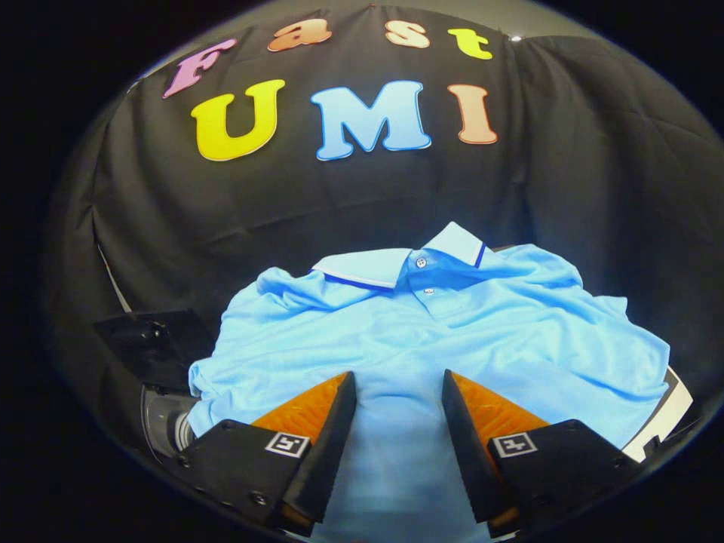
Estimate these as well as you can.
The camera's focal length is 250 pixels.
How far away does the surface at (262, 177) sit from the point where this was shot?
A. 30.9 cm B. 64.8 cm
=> B. 64.8 cm
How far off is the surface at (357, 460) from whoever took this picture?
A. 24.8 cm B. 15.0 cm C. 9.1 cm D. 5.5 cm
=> C. 9.1 cm
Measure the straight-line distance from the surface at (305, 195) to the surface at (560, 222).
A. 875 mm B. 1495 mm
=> A. 875 mm
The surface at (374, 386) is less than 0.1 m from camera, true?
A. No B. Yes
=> A. No
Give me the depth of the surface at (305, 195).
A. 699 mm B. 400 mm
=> A. 699 mm
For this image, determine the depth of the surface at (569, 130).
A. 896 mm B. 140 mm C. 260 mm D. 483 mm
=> D. 483 mm
